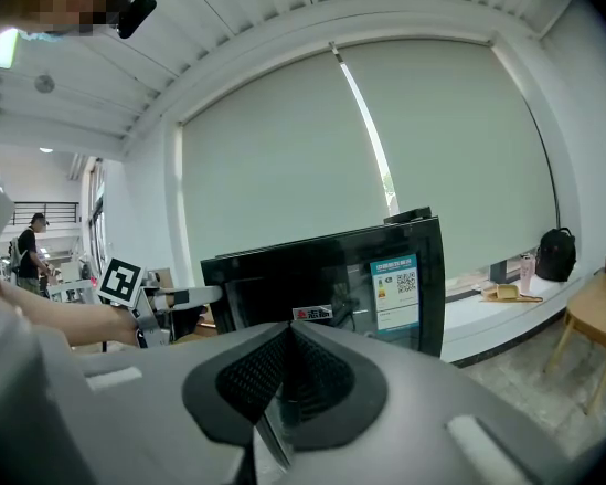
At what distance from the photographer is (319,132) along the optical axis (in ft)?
3.261

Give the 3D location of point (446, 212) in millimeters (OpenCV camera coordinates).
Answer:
(847, -173, 815)

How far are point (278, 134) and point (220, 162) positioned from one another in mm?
536

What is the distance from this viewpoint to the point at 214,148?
1200 mm

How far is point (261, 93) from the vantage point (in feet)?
3.480

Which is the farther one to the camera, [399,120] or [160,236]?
[160,236]

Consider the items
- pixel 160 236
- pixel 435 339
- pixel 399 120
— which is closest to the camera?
pixel 435 339

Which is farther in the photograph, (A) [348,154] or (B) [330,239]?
(A) [348,154]

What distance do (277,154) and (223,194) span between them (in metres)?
0.529

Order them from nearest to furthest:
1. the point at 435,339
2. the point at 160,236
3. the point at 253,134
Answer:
the point at 435,339 < the point at 253,134 < the point at 160,236

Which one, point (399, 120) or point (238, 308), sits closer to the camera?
point (238, 308)

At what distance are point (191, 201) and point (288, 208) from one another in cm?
93.8

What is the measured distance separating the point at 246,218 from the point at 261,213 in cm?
12.3

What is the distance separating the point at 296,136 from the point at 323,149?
0.223 meters

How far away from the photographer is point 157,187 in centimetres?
119.7

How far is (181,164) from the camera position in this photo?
1.312m

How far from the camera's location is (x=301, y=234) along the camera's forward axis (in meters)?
1.100

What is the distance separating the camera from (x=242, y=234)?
1197 millimetres

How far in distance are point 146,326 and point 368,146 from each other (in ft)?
4.026

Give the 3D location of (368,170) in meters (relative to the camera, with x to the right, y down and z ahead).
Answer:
(0.403, -0.438, 0.950)

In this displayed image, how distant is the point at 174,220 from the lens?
4.073 feet

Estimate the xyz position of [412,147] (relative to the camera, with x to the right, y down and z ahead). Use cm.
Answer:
(66.2, -56.5, 83.1)

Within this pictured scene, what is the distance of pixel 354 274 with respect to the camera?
0.703ft
